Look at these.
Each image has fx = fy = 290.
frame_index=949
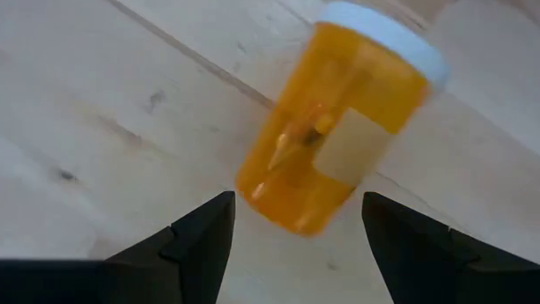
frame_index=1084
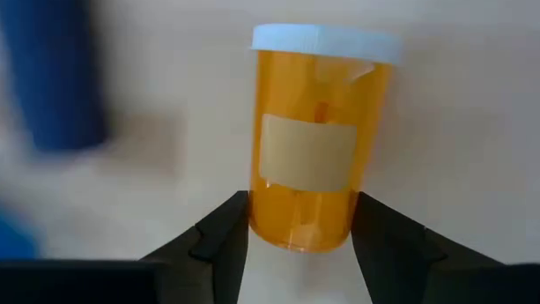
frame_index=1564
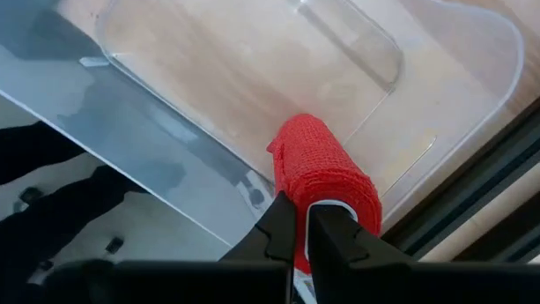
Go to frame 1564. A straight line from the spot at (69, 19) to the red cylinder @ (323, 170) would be 19.2 centimeters long.
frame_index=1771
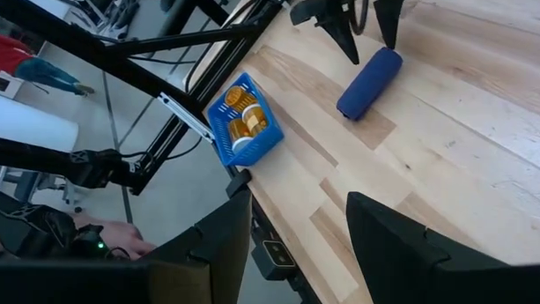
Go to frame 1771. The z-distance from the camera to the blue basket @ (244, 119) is 52.4 centimeters.
